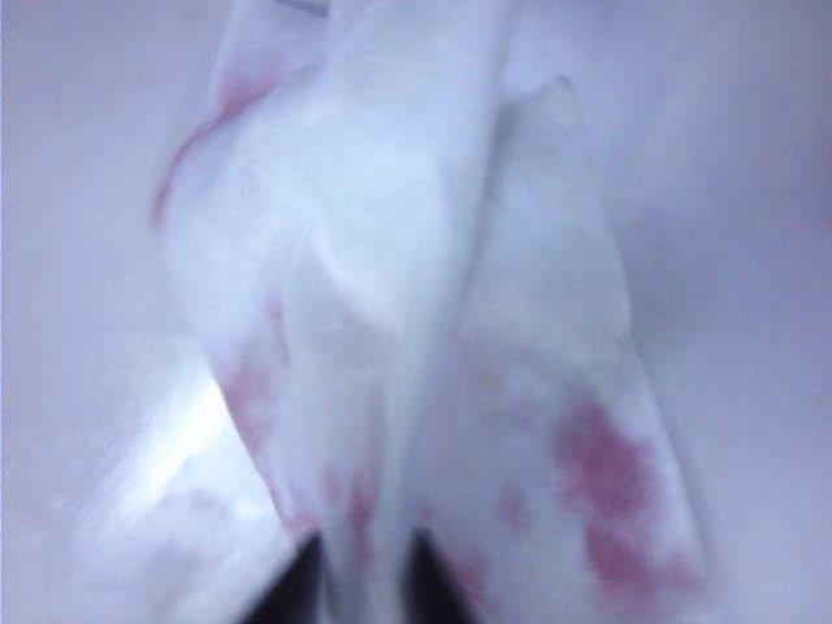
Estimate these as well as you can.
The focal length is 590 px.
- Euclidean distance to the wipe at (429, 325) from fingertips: 0.061 metres
